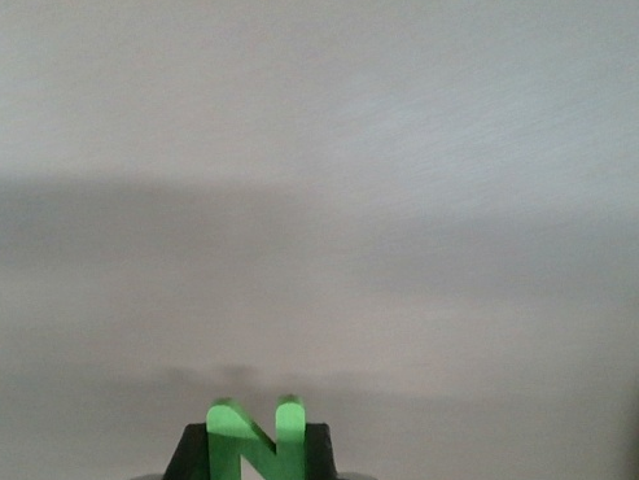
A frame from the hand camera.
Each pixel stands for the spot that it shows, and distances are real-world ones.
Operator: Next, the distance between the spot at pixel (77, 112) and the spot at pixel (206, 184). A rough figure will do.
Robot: roughly 5 centimetres
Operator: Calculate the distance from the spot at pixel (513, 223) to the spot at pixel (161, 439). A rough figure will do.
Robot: roughly 16 centimetres
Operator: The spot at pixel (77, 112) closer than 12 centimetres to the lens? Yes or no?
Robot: no
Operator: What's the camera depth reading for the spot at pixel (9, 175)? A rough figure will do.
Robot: roughly 17 centimetres
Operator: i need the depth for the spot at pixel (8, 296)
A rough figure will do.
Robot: roughly 18 centimetres
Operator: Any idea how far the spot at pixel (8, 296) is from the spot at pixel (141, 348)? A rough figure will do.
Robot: roughly 5 centimetres
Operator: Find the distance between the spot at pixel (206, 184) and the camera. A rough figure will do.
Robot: roughly 18 centimetres
